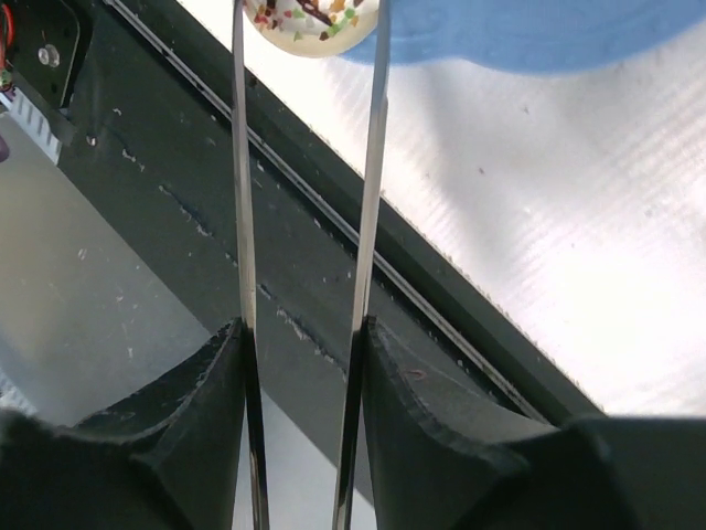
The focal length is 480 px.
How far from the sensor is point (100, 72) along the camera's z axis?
0.284m

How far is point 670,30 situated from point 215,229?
0.755 feet

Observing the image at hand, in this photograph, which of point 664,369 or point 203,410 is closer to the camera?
point 203,410

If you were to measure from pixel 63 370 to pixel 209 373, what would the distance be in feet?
1.447

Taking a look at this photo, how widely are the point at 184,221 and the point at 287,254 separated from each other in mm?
77

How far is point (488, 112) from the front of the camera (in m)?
0.200

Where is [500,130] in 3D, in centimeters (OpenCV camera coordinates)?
(5.9, -5.5, 20.0)

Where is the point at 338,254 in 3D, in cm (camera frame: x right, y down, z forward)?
(-0.9, -0.6, 25.9)

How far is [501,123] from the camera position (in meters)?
0.199

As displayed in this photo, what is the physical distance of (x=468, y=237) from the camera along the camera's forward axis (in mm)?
223

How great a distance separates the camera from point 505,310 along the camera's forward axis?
0.228 meters

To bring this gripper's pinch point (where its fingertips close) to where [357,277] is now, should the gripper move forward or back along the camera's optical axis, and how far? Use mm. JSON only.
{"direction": "forward", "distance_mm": 104}

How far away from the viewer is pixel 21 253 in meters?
0.403

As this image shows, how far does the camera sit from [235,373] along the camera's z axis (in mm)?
105

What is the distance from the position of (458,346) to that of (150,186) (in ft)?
0.696

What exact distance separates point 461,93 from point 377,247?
84 millimetres

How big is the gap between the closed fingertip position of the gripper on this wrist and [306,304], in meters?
0.131

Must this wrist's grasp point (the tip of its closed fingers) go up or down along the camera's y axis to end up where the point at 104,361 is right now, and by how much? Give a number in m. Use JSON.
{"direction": "down", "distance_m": 0.067}

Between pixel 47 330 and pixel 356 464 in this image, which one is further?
pixel 47 330

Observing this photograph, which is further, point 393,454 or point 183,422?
point 393,454

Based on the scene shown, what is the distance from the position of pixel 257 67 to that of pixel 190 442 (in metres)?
0.213

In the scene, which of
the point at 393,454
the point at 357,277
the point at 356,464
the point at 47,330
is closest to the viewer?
the point at 393,454

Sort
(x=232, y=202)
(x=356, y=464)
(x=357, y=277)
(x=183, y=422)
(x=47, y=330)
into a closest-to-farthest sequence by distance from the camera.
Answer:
(x=183, y=422), (x=357, y=277), (x=232, y=202), (x=356, y=464), (x=47, y=330)

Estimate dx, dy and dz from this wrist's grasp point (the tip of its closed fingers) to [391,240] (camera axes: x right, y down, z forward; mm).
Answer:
(34, -32, 93)

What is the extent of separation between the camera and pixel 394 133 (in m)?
0.219

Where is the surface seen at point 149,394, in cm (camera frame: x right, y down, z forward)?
(-3.7, 2.4, 8.3)

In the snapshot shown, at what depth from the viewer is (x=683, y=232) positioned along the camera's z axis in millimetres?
187
